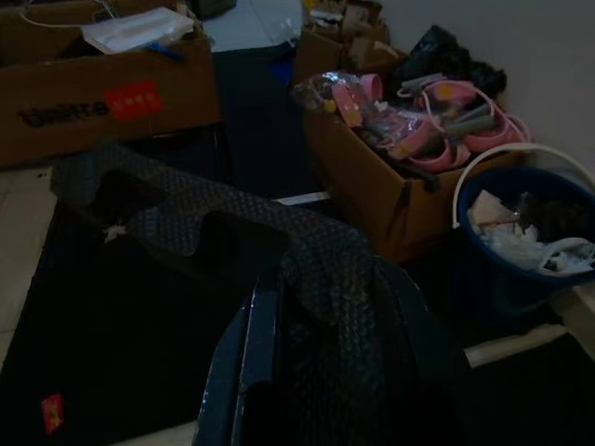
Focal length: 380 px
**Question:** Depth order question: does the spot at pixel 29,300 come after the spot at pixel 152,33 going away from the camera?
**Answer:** Yes

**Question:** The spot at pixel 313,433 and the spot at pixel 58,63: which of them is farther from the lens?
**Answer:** The spot at pixel 58,63

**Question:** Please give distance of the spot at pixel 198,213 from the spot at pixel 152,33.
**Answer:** 0.821 m

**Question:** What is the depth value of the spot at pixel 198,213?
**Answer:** 0.118 m

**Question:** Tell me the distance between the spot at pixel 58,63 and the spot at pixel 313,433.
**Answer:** 0.808 m

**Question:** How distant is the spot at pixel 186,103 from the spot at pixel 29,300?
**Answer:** 0.694 m

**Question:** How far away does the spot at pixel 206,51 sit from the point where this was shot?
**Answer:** 0.752 m

